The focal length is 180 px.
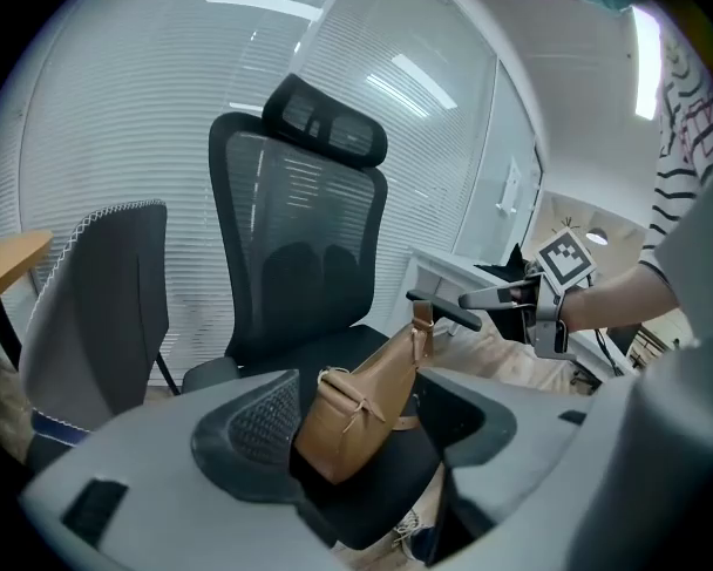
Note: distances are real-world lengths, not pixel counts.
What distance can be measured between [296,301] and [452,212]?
94.1 centimetres

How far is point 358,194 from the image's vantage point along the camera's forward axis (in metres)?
0.49

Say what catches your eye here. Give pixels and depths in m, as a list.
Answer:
- bag (357, 407): 0.139 m

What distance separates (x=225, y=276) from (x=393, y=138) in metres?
0.77

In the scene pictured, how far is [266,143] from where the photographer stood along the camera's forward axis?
0.30m

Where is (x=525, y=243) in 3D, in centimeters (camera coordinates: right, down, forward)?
(231.8, -58.0, 182.0)

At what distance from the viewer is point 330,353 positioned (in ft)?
1.66

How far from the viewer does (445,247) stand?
3.225 ft

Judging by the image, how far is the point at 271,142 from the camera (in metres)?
0.30

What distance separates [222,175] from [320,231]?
25.3cm

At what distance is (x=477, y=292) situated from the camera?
225mm

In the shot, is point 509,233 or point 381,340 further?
point 509,233

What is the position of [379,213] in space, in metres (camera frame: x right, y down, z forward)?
(0.076, -0.241, 0.565)

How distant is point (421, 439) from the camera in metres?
0.31

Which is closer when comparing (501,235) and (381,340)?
(381,340)

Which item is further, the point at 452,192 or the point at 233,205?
the point at 452,192

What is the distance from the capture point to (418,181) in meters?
0.69

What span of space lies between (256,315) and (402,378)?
0.32m
